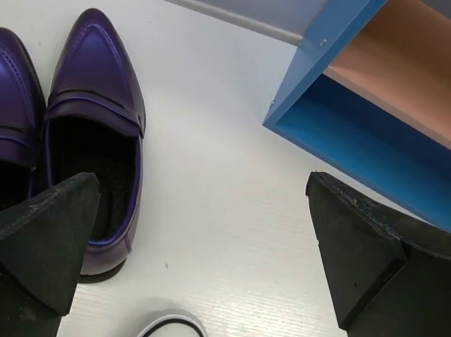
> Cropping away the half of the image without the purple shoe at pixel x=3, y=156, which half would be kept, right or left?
left
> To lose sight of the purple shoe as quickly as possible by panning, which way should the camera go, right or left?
right
